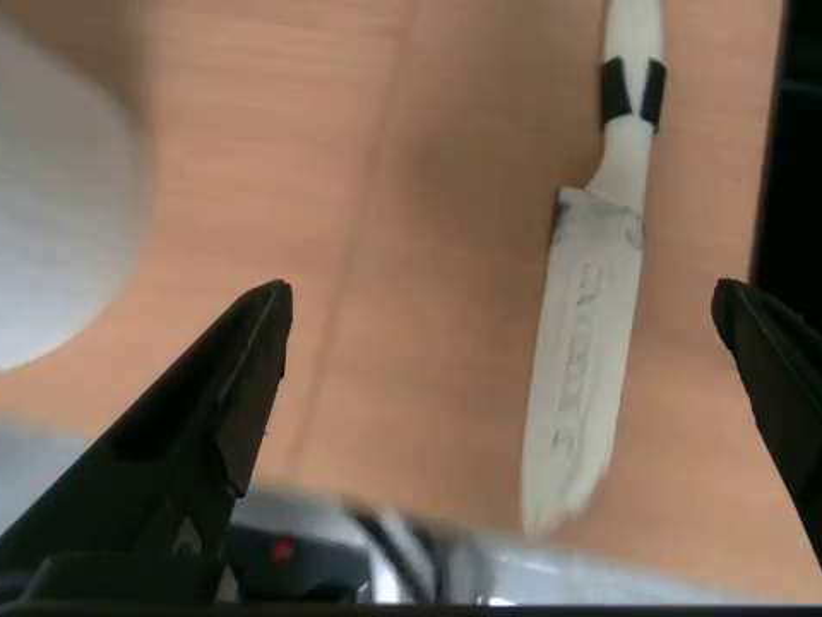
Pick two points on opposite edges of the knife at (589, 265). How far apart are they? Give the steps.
True span ≈ 4.6 cm
Opposite edges: (548, 260), (640, 273)
Span in pixels = √((640 − 548)² + (273 − 260)²) = 93 px
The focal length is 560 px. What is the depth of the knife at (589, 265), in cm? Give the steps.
Depth = focal length × true span / span in pixels = 560 × 4.6 / 93 = 27.7 cm
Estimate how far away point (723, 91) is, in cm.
29.9
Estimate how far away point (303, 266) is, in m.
0.295
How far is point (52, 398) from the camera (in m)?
0.289
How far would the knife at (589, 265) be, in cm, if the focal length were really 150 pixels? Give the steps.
Depth = focal length × true span / span in pixels = 150 × 4.6 / 93 = 7.4 cm
